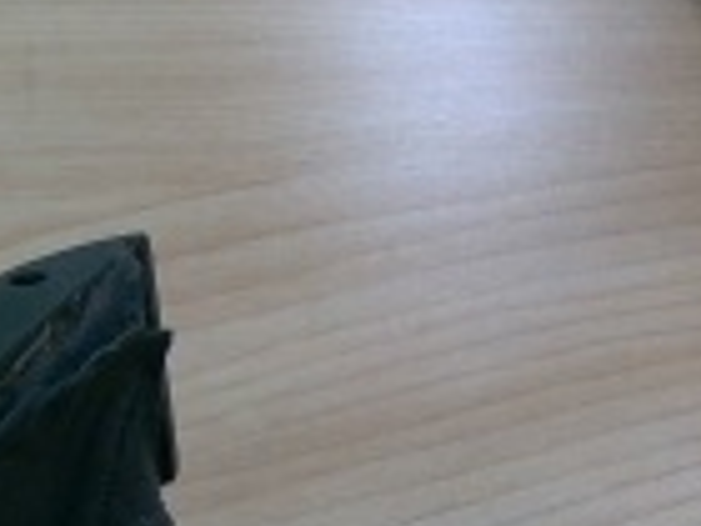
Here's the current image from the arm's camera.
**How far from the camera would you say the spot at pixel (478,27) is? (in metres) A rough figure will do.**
0.24 metres

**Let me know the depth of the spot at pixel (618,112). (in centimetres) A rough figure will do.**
22 centimetres

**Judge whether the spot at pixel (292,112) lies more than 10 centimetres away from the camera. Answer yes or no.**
Yes

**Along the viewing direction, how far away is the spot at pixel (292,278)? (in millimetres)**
185 millimetres

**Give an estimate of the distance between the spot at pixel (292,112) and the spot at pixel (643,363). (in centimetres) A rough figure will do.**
9 centimetres

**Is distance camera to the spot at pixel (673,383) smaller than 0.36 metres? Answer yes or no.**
Yes

